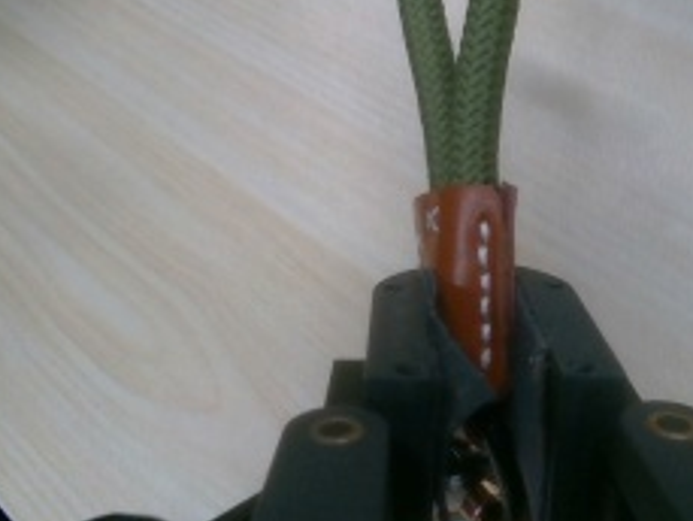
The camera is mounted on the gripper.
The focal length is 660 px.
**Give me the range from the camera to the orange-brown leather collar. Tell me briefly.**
I'd estimate 8.7 cm.

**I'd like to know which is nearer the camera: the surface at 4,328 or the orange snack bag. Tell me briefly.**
I can't find the orange snack bag in this picture.

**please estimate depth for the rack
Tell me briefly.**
There isn't a rack in this view.

